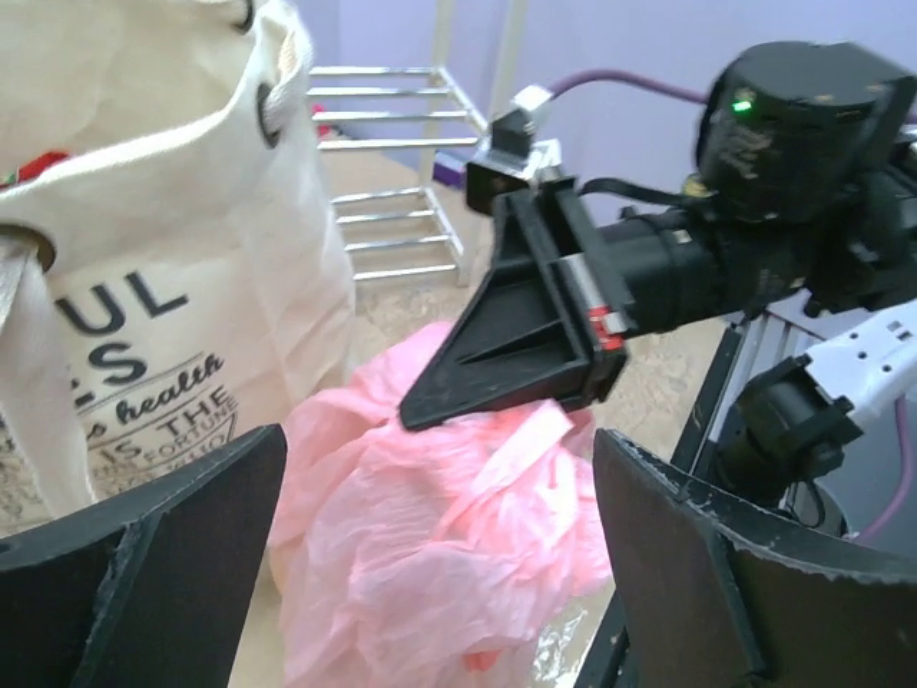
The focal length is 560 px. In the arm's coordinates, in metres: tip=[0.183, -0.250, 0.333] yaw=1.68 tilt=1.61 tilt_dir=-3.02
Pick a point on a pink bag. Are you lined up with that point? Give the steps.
Pink bag: at (431, 545)
Going straight down, the gripper lands at: (411, 562)
Gap right in the picture ≈ 0.008 m
Gap up in the picture ≈ 0.005 m
Picture right, in the arm's axes = (cos(yaw), sin(yaw)) = (cos(1.68), sin(1.68)) = (-0.109, 0.994)
Picture up, in the arm's axes = (-sin(yaw), cos(yaw)) = (-0.994, -0.109)
Move = gap right * picture right + gap up * picture up = 0.008 * (-0.109, 0.994) + 0.005 * (-0.994, -0.109) = (-0.006, 0.007) m
Target = tip + move = (0.183, -0.250) + (-0.006, 0.007) = (0.177, -0.243) m
Distance to move = sqrt((-0.006)^2 + 0.007^2) = 0.009 m
Lined up (within 0.02 m)? 0.009 < 0.02, so yes
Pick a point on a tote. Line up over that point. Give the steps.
Tote: at (145, 287)
Going straight down, the gripper lands at: (411, 562)
Gap right in the picture ≈ -0.121 m
Gap up in the picture ≈ 0.096 m
Picture right, in the arm's axes = (cos(yaw), sin(yaw)) = (cos(1.68), sin(1.68)) = (-0.109, 0.994)
Picture up, in the arm's axes = (-sin(yaw), cos(yaw)) = (-0.994, -0.109)
Move = gap right * picture right + gap up * picture up = -0.121 * (-0.109, 0.994) + 0.096 * (-0.994, -0.109) = (-0.082, -0.131) m
Target = tip + move = (0.183, -0.250) + (-0.082, -0.131) = (0.101, -0.381) m
Distance to move = sqrt((-0.082)^2 + (-0.131)^2) = 0.155 m
Lined up before the move (within 0.02 m)? 0.155 >= 0.02, so no
